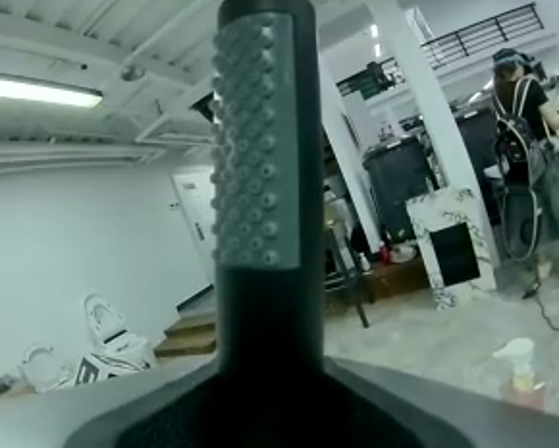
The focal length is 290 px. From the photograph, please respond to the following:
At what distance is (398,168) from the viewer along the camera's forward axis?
2.48 metres

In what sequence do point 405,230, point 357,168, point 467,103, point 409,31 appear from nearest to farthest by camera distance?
point 409,31, point 405,230, point 357,168, point 467,103

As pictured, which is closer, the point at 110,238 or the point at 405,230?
the point at 405,230

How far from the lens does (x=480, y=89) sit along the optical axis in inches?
258.86

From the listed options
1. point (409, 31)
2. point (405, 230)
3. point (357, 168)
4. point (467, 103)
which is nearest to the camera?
point (409, 31)

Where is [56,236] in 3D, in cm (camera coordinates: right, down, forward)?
(-231.1, 13.9, 257.3)

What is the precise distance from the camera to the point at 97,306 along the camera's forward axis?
8.720 ft

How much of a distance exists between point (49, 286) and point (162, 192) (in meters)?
2.21

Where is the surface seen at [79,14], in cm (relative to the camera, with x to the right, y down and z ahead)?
(-134.4, -141.0, 145.8)

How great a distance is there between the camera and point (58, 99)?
68.89 inches

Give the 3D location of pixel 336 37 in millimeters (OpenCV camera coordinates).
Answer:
(1420, -4597, 6370)

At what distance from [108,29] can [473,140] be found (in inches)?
121.45

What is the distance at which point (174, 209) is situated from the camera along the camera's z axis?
14.152 feet

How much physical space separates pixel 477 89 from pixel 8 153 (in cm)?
954.5

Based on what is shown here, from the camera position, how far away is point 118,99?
8.783 ft

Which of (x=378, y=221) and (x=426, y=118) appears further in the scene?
(x=378, y=221)

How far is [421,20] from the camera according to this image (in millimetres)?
6390

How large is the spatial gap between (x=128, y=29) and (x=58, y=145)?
4.605 feet

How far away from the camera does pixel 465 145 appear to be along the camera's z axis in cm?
222.7

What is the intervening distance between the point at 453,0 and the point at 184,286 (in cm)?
911.4

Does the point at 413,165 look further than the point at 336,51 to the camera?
No

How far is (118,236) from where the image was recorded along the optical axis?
3.28 m

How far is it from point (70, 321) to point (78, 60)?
236.1 centimetres
